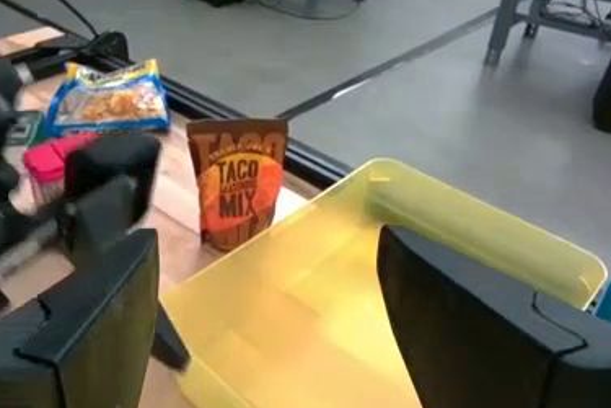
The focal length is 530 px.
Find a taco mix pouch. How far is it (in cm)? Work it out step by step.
Pixel: (237, 178)
Opposite edges: (197, 186), (279, 186)
Span in pixels = 279 - 197 = 82 px
Physical span ≈ 6.7 cm
Distance from the camera = focal length * physical span / span in pixels = 530 * 6.7 / 82 = 43.3 cm
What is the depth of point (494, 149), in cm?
220.5
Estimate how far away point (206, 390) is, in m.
0.30
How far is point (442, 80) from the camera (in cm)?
272.1
